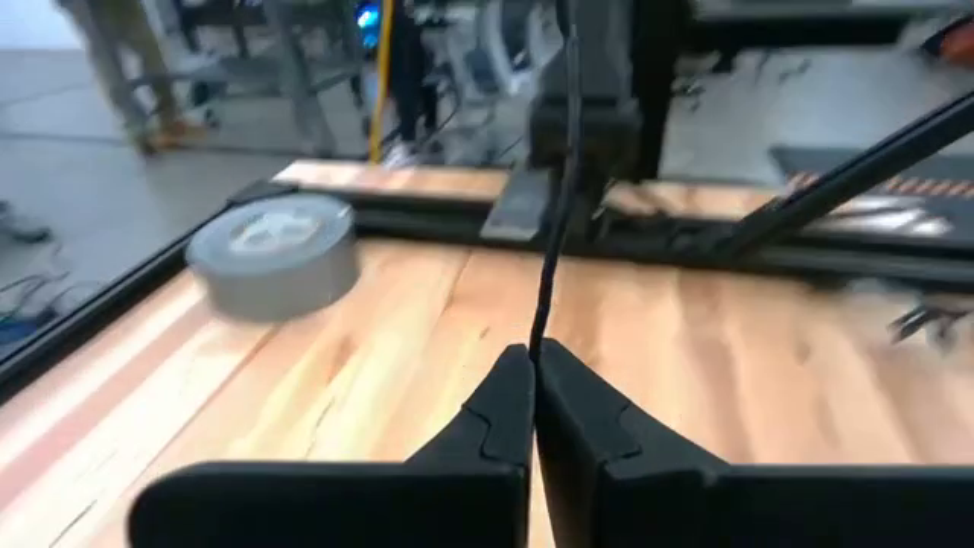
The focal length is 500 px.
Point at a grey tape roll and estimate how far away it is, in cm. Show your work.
Location: (271, 259)
Edges: (195, 273), (354, 246)
Span in pixels = sqrt((354 - 195)**2 + (273 - 246)**2) = 161 px
True span ~ 12.6 cm
Depth = focal length * true span / span in pixels = 500 * 12.6 / 161 = 39.1 cm
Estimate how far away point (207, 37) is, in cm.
286.9
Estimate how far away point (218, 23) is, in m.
2.78
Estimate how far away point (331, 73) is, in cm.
267.4
